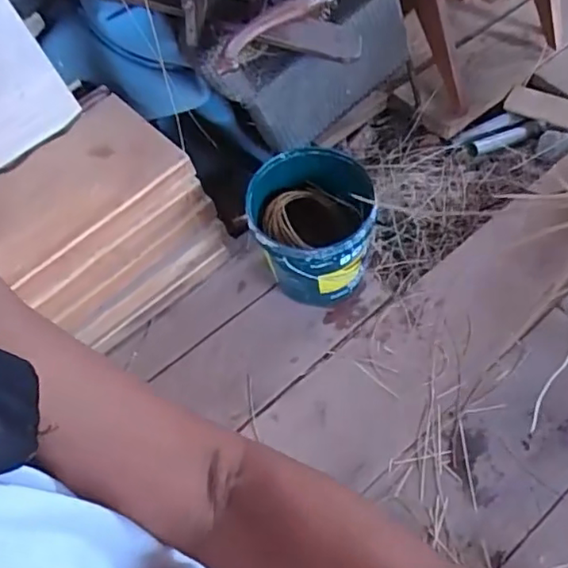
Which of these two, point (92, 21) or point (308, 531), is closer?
point (308, 531)

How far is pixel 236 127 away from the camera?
1.81m

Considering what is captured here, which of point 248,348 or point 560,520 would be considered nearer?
point 560,520

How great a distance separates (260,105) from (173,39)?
29.4cm

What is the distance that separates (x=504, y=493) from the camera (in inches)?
50.52

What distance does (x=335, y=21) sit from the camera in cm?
160.9

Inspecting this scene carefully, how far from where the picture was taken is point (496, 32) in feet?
7.03

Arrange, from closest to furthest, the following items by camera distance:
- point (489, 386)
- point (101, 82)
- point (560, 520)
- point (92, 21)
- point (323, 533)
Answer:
point (323, 533), point (560, 520), point (489, 386), point (92, 21), point (101, 82)

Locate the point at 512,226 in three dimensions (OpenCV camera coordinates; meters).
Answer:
(0.647, -0.163, 1.668)

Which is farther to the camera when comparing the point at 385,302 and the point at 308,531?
the point at 385,302

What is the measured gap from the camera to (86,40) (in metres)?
1.66

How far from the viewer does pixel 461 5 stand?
2.20 meters

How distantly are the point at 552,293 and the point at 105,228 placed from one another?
3.723 feet

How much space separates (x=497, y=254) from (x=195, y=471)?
57.40 inches

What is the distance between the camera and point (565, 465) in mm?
1285

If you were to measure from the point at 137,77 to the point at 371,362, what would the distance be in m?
0.97

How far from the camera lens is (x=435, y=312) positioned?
1540mm

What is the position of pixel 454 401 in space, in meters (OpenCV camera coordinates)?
(0.407, 0.280, 1.411)

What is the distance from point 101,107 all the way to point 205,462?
1.50 metres

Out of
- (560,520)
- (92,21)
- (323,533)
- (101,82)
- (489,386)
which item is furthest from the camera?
(101,82)

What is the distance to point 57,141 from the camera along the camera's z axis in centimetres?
167.7

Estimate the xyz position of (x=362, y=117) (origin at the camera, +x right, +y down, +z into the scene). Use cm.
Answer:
(25.7, -53.9, 193.7)

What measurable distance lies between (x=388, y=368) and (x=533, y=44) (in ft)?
4.14
